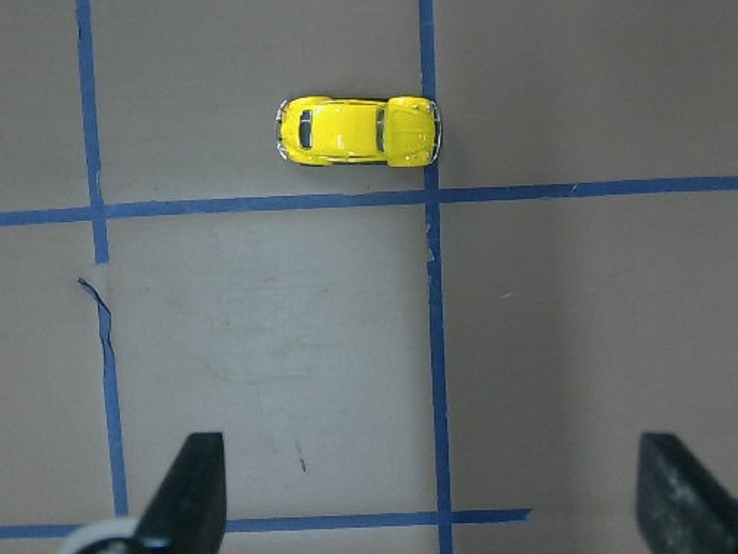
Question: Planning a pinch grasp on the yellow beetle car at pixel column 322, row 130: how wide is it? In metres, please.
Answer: 0.04 m

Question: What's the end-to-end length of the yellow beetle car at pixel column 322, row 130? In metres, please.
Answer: 0.11 m

